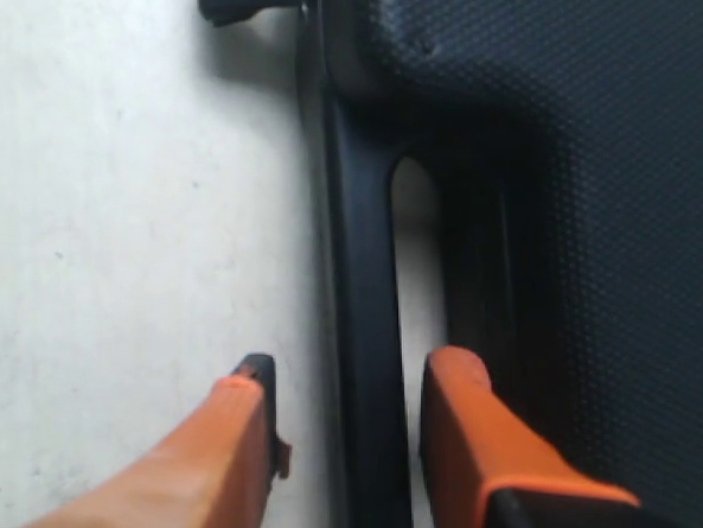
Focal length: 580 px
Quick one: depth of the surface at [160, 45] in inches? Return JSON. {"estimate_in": 5.4}
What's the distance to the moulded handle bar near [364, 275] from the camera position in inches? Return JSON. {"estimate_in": 4.5}
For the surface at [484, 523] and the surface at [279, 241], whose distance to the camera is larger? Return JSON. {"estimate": "surface at [279, 241]"}
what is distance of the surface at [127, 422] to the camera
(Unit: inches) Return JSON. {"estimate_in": 5.2}
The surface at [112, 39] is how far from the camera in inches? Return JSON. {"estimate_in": 5.3}
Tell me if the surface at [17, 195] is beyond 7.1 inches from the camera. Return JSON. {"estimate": false}
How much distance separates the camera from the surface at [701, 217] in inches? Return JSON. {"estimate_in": 4.5}
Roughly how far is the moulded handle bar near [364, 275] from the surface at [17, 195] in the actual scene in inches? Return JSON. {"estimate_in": 3.1}
